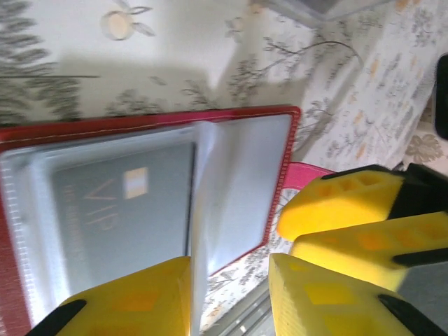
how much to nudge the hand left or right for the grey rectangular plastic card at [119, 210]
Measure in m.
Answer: Something like 0.040 metres to the left.
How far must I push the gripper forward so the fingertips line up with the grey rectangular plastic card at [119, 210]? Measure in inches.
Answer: 0.5 inches.
